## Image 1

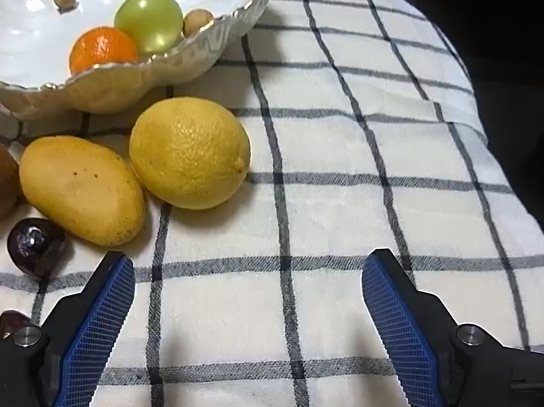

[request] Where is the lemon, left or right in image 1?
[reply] Left
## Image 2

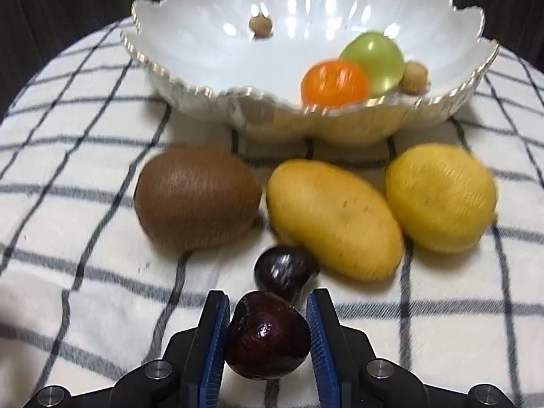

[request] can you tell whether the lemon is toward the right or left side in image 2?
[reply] Right
